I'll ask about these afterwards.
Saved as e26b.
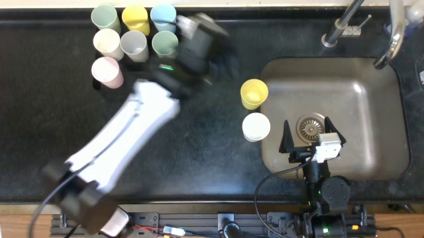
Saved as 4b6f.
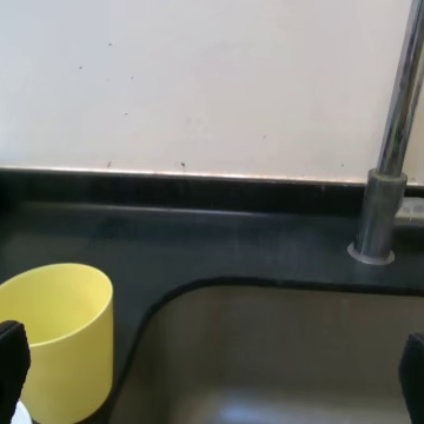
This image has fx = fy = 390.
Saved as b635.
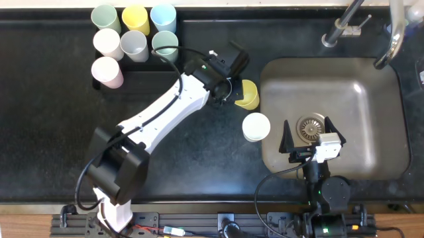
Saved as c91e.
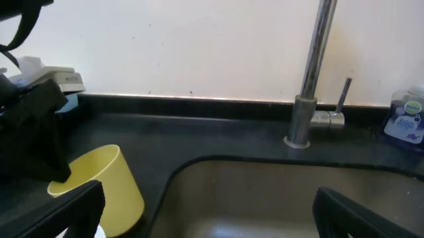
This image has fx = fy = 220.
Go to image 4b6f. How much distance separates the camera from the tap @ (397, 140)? 365 mm
